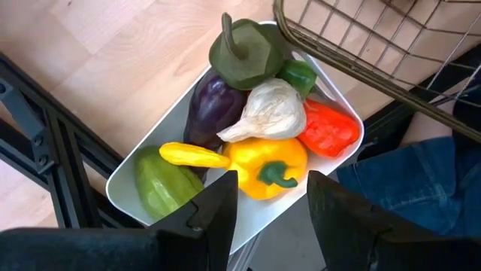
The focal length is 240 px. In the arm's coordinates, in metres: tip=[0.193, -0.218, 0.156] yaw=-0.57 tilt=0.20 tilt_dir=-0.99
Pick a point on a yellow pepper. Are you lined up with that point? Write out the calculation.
Yellow pepper: at (267, 167)
Going straight down, the gripper lands at: (233, 113)
Gap right in the picture ≈ 0.028 m
Gap up in the picture ≈ -0.049 m
Picture right, in the arm's axes = (cos(yaw), sin(yaw)) = (cos(-0.57), sin(-0.57)) = (0.842, -0.540)
Picture up, in the arm's axes = (-sin(yaw), cos(yaw)) = (0.540, 0.842)
Move = gap right × picture right + gap up × picture up = 0.028 × (0.842, -0.540) + (-0.049) × (0.540, 0.842) = (-0.003, -0.056) m
New position = tip + move = (0.193, -0.218) + (-0.003, -0.056) = (0.190, -0.274) m
Distance to move = √((-0.003)² + (-0.056)²) = 0.056 m
Lined up (within 0.02 m)? 0.056 ≥ 0.02, so no
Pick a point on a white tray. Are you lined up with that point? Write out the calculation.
White tray: at (135, 197)
Going straight down, the gripper lands at: (233, 113)
Gap right in the picture ≈ -0.091 m
Gap up in the picture ≈ -0.077 m
Picture right, in the arm's axes = (cos(yaw), sin(yaw)) = (cos(-0.57), sin(-0.57)) = (0.842, -0.540)
Picture up, in the arm's axes = (-sin(yaw), cos(yaw)) = (0.540, 0.842)
Move = gap right × picture right + gap up × picture up = -0.091 × (0.842, -0.540) + (-0.077) × (0.540, 0.842) = (-0.118, -0.016) m
New position = tip + move = (0.193, -0.218) + (-0.118, -0.016) = (0.075, -0.234) m
Distance to move = √((-0.118)² + (-0.016)²) = 0.119 m
Lined up (within 0.02 m)? 0.119 ≥ 0.02, so no
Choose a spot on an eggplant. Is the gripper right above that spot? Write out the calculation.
Eggplant: at (210, 105)
Going straight down, the gripper lands at: (233, 113)
Gap right in the picture ≈ -0.017 m
Gap up in the picture ≈ 0.007 m
Picture right, in the arm's axes = (cos(yaw), sin(yaw)) = (cos(-0.57), sin(-0.57)) = (0.842, -0.540)
Picture up, in the arm's axes = (-sin(yaw), cos(yaw)) = (0.540, 0.842)
Move = gap right × picture right + gap up × picture up = -0.017 × (0.842, -0.540) + 0.007 × (0.540, 0.842) = (-0.011, 0.015) m
New position = tip + move = (0.193, -0.218) + (-0.011, 0.015) = (0.182, -0.203) m
Distance to move = √((-0.011)² + 0.015²) = 0.019 m
Lined up (within 0.02 m)? 0.019 < 0.02, so yes
